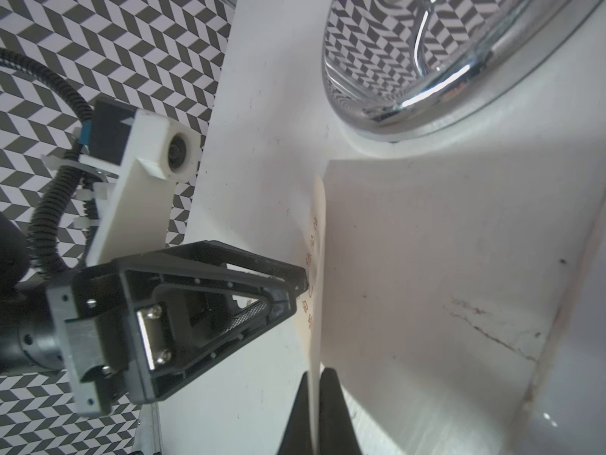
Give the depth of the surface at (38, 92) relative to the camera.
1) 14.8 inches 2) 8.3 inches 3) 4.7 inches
1
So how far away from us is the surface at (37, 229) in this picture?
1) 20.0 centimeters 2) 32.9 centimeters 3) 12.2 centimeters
3
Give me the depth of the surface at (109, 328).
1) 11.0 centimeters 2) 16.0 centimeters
1
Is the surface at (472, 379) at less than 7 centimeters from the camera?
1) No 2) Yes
1
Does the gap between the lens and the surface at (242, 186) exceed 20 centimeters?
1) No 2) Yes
2
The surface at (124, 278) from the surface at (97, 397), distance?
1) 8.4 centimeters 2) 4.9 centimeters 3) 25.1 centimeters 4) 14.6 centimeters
2
